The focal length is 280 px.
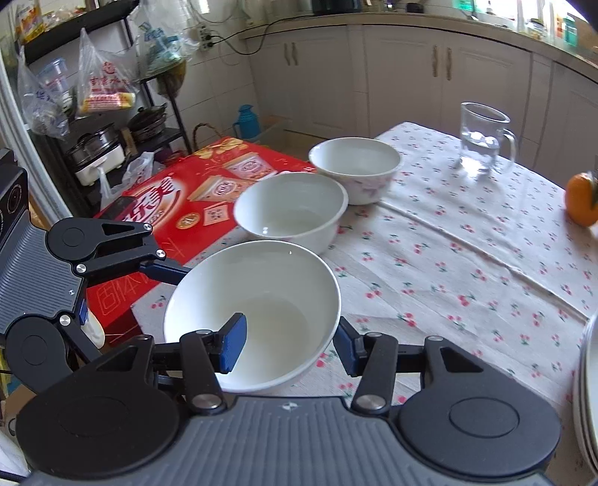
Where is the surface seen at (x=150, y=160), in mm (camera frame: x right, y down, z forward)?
(-502, -346, 867)

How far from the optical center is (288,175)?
301 millimetres

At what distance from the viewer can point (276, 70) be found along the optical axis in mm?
1404

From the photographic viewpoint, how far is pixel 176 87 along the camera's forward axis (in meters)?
1.009

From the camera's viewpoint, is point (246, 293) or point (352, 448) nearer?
point (352, 448)

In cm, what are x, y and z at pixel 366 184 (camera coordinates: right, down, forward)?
(8.1, -7.7, 28.1)

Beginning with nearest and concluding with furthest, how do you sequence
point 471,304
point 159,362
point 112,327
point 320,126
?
point 159,362 < point 471,304 < point 112,327 < point 320,126

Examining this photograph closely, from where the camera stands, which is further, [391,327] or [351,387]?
[391,327]

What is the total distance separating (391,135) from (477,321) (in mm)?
386

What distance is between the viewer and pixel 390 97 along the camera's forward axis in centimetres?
107.1

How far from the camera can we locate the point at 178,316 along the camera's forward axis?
0.156 metres

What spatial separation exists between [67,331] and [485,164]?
0.514 meters

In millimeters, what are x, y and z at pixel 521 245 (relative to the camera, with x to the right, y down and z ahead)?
(274, -13, 245)

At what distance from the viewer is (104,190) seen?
2.924ft

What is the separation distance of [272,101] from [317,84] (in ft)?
1.376

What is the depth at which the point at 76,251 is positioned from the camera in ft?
0.474

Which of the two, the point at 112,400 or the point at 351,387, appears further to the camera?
the point at 351,387

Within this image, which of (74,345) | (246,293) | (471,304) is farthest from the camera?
(471,304)

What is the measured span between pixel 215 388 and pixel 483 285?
26.3 cm

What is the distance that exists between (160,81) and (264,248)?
1.275m

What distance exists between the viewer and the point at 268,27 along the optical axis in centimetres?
117.1

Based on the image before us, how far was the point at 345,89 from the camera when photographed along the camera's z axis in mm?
1206

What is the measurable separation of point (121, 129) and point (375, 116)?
1201 mm
